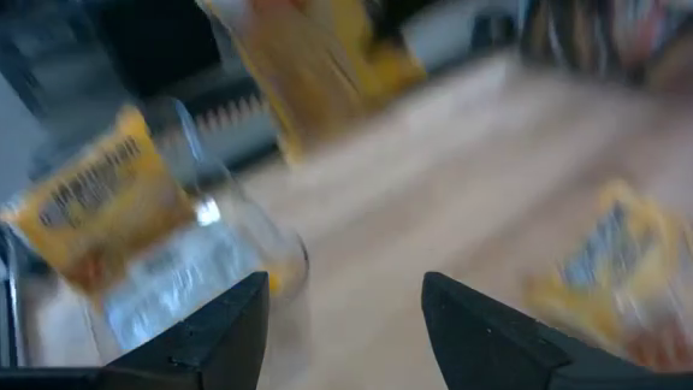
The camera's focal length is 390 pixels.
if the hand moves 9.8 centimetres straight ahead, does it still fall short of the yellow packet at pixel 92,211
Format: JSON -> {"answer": true}
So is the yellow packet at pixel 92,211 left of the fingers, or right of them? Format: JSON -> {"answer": "left"}
